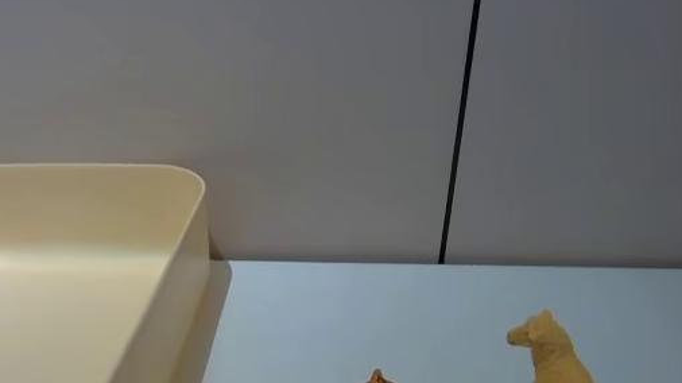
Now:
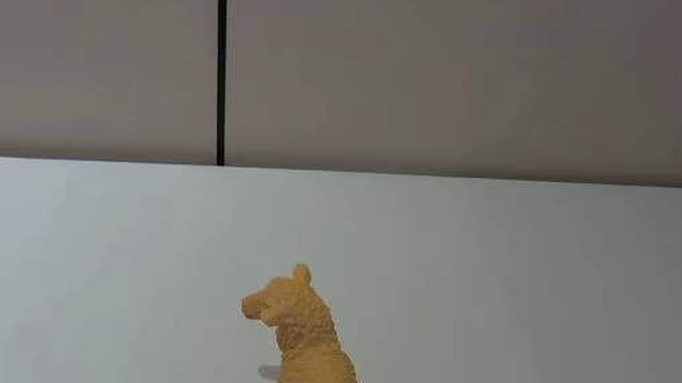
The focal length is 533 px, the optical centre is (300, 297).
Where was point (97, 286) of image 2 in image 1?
[376, 341]
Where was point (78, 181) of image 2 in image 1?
[348, 275]
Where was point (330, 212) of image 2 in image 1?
[532, 293]
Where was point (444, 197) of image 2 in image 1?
[623, 280]
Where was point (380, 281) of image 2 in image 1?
[581, 340]
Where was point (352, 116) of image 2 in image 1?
[543, 223]
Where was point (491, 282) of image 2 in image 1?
[676, 341]
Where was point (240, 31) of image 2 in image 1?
[464, 171]
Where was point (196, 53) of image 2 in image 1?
[432, 187]
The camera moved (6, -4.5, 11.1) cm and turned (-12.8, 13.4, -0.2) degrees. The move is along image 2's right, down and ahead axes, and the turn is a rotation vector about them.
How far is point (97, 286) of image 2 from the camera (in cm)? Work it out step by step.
Match in image 1: (376, 341)
Lens distortion: small
Without the rotation = (376, 341) rotated by (12.8, -13.4, 0.2) degrees = (250, 221)
Shift in x = 250 - 97 = 153 px
Pixels from centre = 250 - 300 = -50 px
Depth = (focal length * move right - pixels from centre * move ahead) / shift = (533 * 6 - (-50) * 11.1) / 153 = (3198 - (-555)) / 153 = 3753 / 153 = 24.5 cm
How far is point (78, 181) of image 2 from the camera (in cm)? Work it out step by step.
Match in image 1: (348, 275)
Lens distortion: small
Without the rotation = (348, 275) rotated by (12.8, -13.4, 0.2) degrees = (222, 151)
Shift in x = 222 - 78 = 144 px
Pixels from centre = 222 - 300 = -78 px
Depth = (focal length * move right - pixels from centre * move ahead) / shift = (533 * 6 - (-78) * 11.1) / 144 = (3198 - (-865.8)) / 144 = 4063.8 / 144 = 28.2 cm
